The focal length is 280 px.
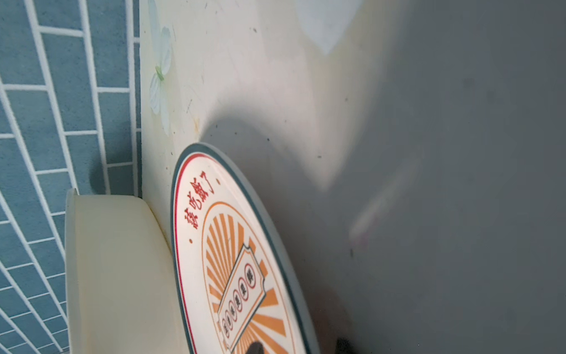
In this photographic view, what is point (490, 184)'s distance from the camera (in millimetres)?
51

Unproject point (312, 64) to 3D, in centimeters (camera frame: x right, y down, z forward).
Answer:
(1.0, -3.2, 9.0)

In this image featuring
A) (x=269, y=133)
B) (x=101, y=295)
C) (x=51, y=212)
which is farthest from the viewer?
(x=51, y=212)

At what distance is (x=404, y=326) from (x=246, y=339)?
0.097 meters

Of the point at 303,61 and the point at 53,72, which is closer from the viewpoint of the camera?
the point at 303,61

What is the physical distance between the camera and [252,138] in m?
0.130

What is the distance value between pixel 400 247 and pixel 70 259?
0.294 metres

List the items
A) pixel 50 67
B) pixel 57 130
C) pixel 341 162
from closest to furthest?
pixel 341 162, pixel 50 67, pixel 57 130

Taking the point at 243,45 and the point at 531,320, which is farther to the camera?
the point at 243,45

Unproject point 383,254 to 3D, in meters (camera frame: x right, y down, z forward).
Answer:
(0.027, 0.019, 0.073)

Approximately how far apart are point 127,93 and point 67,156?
0.127 meters

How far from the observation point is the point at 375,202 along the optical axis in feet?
0.243

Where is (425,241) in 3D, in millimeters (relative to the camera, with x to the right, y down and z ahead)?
(33, 14, 63)

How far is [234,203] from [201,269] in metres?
0.080

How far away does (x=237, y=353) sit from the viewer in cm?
15.5

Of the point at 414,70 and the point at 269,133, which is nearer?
the point at 414,70

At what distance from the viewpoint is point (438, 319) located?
0.062 m

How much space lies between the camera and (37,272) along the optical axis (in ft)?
1.804

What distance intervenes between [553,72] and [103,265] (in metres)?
0.317

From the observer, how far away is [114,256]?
279mm

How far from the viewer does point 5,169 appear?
387mm

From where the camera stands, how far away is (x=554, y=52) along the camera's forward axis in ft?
0.141

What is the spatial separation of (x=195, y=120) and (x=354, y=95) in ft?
0.494
